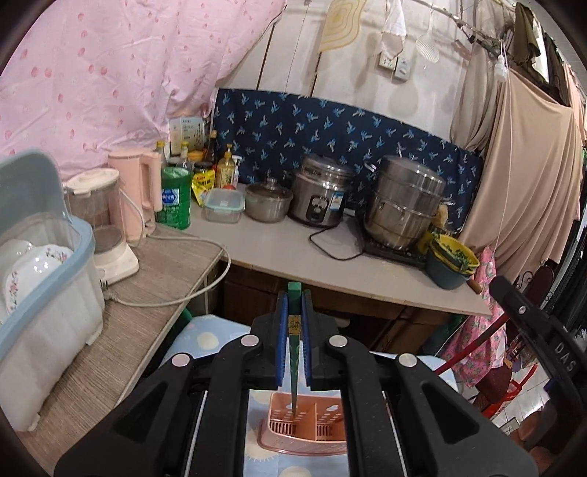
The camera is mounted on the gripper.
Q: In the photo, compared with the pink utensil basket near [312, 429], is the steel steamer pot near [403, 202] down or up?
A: up
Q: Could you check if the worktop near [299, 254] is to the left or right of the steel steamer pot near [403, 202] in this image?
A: left
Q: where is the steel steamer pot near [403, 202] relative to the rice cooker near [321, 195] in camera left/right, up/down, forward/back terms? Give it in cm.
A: right: 27.9 centimeters; down: 3.7 centimeters; back: 11.7 centimeters
